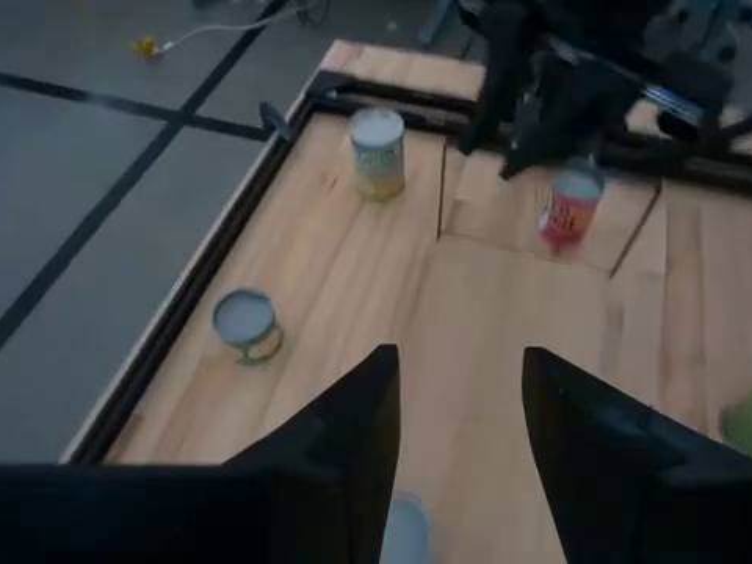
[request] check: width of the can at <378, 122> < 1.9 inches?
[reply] No.
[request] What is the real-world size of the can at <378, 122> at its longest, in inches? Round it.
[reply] 4 inches.
